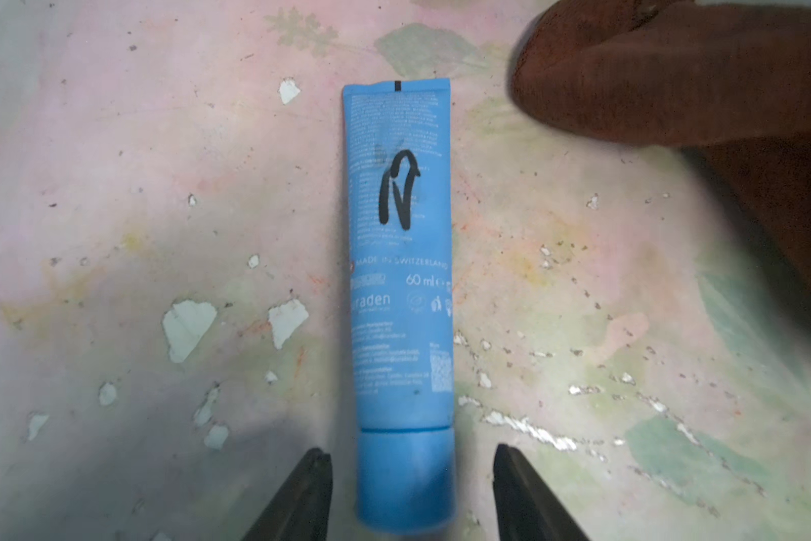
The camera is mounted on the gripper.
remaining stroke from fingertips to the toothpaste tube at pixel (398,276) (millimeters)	29
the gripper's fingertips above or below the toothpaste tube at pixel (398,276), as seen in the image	below
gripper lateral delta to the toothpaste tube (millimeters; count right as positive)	-5
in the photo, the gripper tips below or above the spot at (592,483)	above
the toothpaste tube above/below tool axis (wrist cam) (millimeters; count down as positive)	-35
